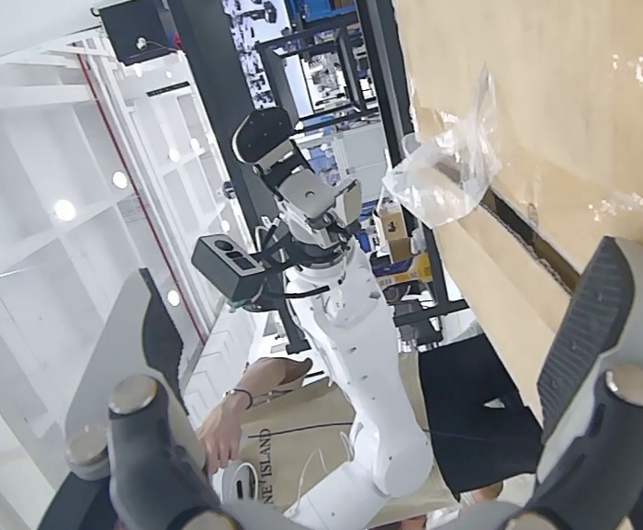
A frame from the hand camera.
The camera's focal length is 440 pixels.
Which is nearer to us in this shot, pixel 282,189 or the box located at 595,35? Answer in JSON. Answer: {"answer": "box located at 595,35"}
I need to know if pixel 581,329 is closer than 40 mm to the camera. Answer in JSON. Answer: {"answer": false}
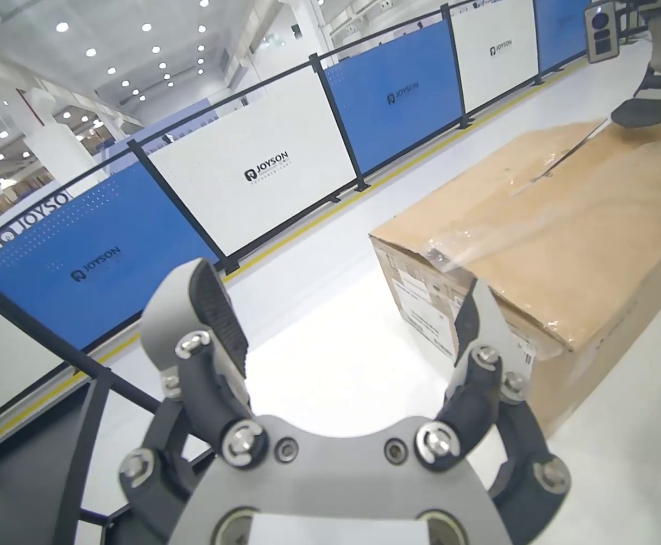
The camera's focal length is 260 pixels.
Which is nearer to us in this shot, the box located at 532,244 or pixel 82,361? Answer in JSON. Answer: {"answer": "box located at 532,244"}
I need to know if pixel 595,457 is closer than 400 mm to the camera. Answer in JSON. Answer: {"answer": true}
